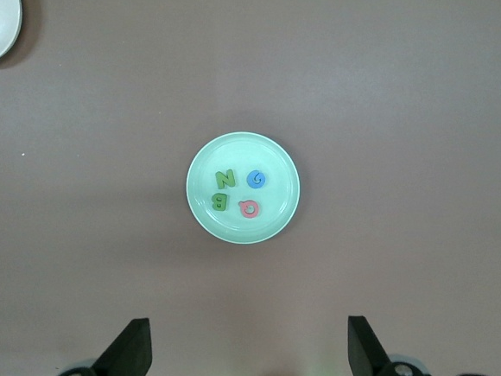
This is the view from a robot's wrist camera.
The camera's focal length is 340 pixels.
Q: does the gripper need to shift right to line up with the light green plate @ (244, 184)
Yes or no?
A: no
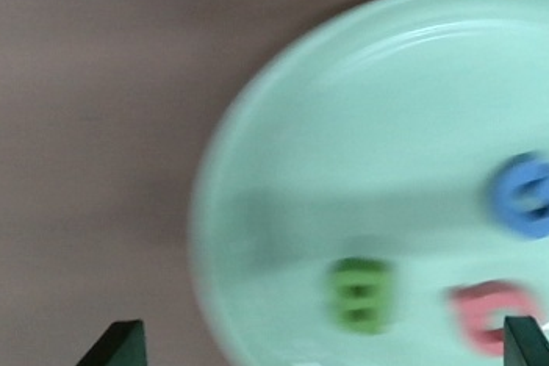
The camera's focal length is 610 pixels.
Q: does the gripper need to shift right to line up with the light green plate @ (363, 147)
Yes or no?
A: yes
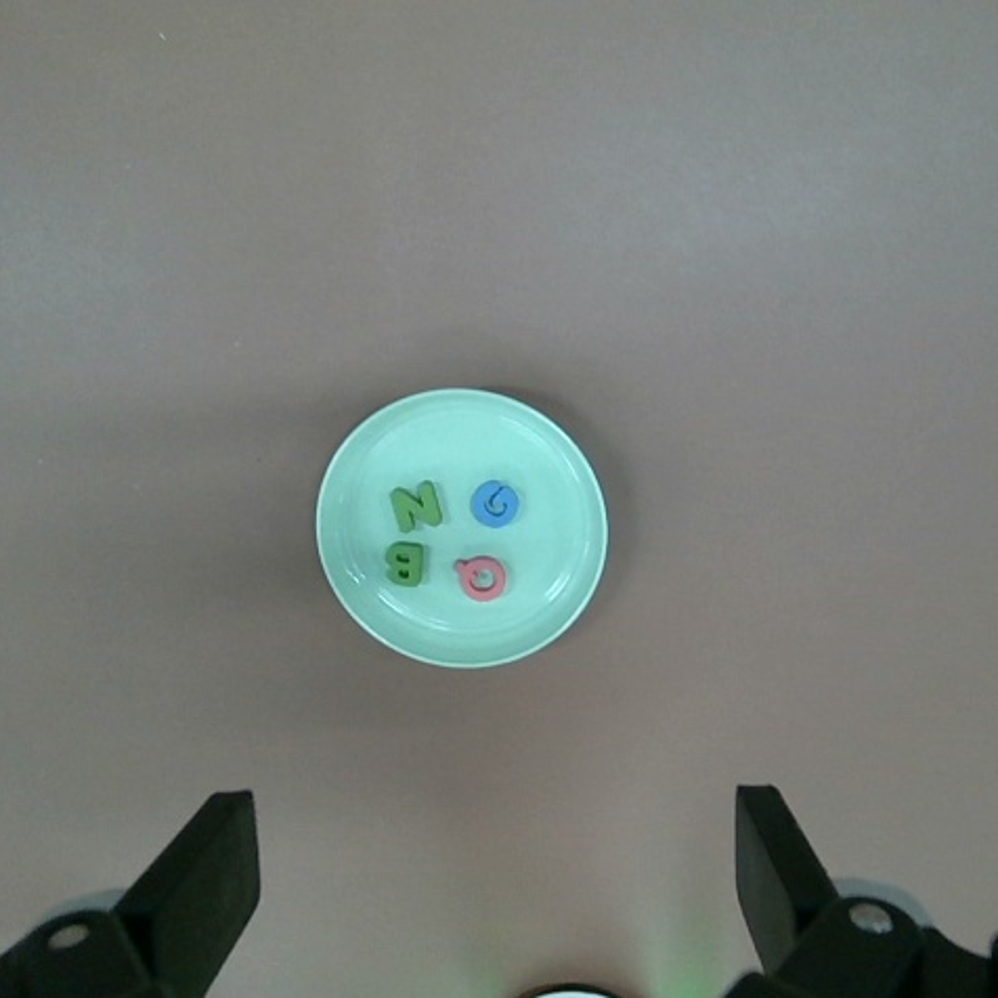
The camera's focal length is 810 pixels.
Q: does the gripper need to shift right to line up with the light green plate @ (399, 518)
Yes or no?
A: no
